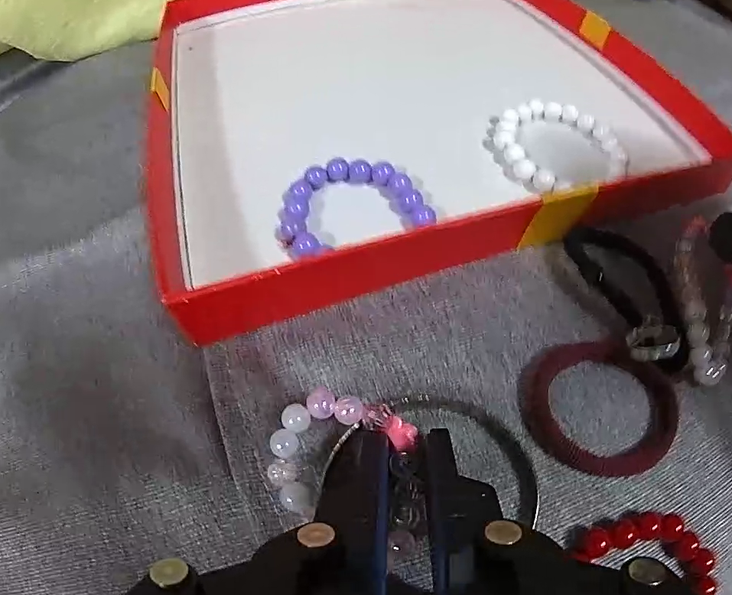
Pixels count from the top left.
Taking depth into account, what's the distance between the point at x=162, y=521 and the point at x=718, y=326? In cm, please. Around 21.1 cm.
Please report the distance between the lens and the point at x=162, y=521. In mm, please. 120 mm.
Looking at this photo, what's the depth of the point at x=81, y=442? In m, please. That's 0.133 m.
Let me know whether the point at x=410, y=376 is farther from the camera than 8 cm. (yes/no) Yes.
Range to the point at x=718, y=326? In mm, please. 147 mm, roughly.
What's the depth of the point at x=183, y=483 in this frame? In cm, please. 12.6 cm, roughly.
